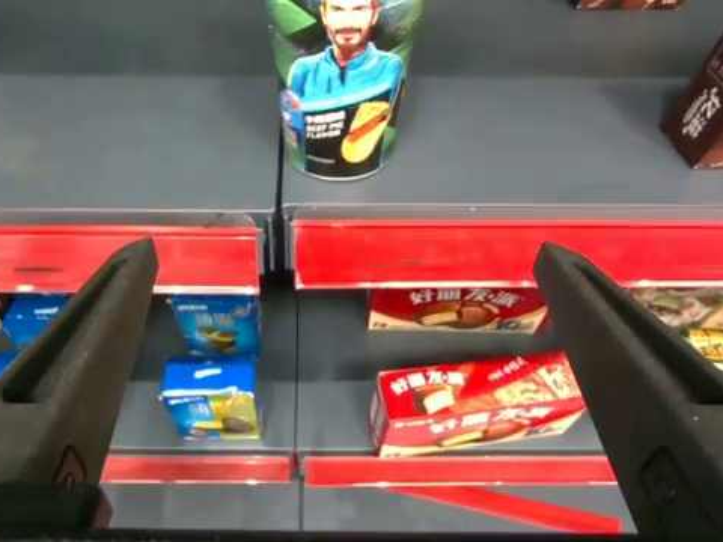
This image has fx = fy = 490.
Quick one: depth of the green can at (x=344, y=83)? (in mm)

Roughly 255 mm.

Say the depth of pixel (x=698, y=399). (in mm)

Roughly 86 mm.

Tell me how far into the scene pixel (x=232, y=106) sits, measured from the camera. (in mm)

Roughly 336 mm.

In this picture, how far from the camera is pixel (x=714, y=407)? (in mm)

Roughly 82 mm.

From the camera, how far is pixel (x=505, y=89)? (in mm)

Roughly 363 mm.

